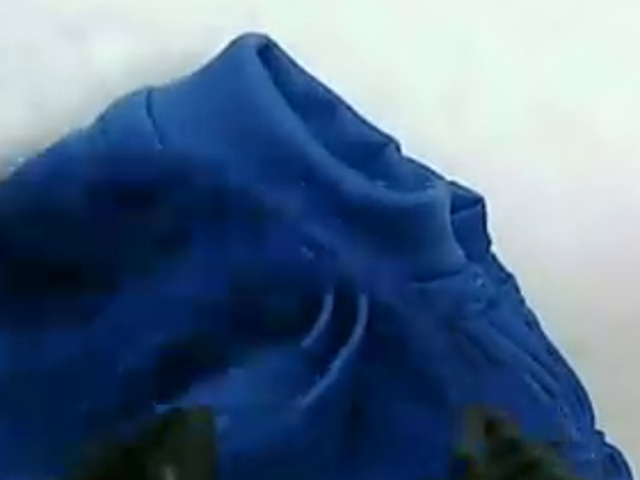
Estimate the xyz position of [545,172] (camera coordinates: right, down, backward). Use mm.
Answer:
(39, -12, -181)

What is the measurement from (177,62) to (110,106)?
14 mm

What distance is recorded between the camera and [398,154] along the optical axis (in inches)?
6.70

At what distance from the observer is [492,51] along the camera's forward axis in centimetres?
17.7

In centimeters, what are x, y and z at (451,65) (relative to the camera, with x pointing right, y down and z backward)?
(2.2, -2.9, -17.7)

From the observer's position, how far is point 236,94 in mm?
160

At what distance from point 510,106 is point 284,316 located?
0.176 ft

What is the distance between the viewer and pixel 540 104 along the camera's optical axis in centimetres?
17.9

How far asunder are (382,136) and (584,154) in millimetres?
37

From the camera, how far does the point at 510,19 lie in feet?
0.578

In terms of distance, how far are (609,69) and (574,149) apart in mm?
14

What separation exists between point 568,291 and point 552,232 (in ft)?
0.037

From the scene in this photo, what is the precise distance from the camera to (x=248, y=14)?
175 millimetres

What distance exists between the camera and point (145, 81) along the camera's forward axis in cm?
17.7

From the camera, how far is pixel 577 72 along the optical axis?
178 millimetres

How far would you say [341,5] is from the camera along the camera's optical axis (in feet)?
0.574

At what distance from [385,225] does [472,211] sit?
0.021m

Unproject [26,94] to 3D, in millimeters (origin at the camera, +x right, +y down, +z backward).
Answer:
(-51, -25, -177)
